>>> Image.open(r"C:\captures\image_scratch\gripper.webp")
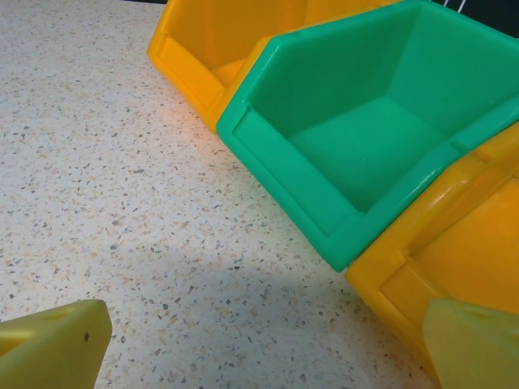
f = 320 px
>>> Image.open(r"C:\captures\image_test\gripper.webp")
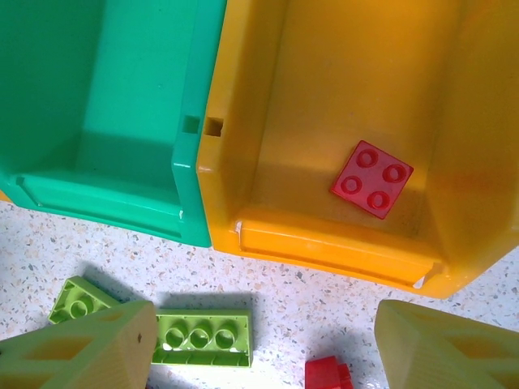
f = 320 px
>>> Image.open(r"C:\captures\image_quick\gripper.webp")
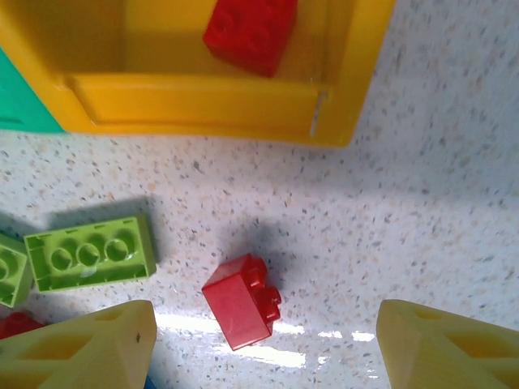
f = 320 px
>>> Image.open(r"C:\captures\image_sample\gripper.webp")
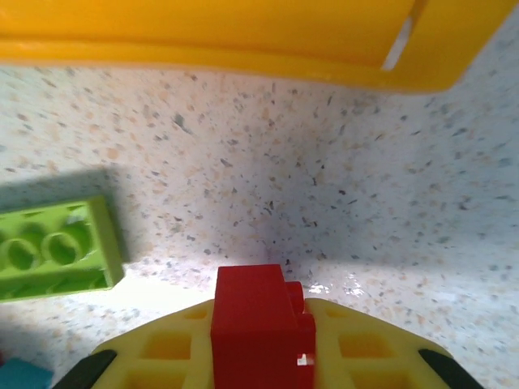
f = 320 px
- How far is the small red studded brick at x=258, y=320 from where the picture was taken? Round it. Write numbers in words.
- Seven centimetres
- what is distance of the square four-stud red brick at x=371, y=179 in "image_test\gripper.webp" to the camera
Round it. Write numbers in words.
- Seventeen centimetres
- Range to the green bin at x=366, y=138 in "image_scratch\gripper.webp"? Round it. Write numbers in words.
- Twenty-five centimetres
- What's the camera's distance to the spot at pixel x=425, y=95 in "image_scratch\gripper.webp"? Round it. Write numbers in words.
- Twenty-five centimetres
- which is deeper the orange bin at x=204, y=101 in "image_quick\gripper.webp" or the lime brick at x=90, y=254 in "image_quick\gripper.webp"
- The lime brick
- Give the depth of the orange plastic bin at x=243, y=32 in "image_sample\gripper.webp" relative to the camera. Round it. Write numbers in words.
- Six centimetres
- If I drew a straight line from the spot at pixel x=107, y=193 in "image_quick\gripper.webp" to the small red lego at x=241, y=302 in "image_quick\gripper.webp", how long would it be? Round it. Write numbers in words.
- Ten centimetres
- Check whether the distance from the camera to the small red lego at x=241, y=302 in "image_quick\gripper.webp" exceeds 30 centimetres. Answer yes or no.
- No
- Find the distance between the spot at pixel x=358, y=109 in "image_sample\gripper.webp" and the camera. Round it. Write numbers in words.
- Ten centimetres
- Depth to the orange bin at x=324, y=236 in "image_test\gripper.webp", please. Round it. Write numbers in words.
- Fifteen centimetres
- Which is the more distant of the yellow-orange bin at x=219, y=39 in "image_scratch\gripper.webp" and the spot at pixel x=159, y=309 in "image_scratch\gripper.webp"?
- The yellow-orange bin at x=219, y=39 in "image_scratch\gripper.webp"
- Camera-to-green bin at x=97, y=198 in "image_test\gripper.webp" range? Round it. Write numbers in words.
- Seventeen centimetres
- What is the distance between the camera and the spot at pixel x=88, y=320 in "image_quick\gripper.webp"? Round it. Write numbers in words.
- Eight centimetres
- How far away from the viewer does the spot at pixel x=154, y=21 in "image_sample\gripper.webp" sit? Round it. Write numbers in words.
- Six centimetres
